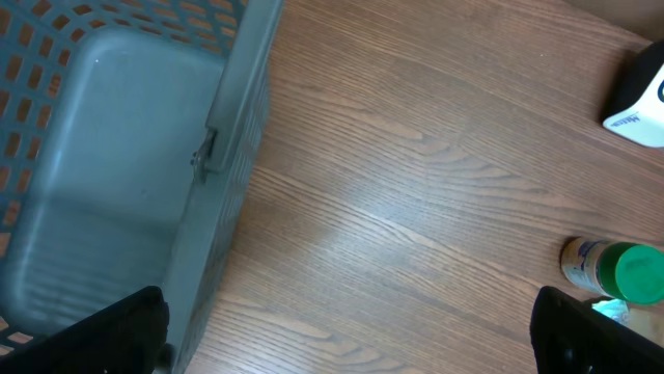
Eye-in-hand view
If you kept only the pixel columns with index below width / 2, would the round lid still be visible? no
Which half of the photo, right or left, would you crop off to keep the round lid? left
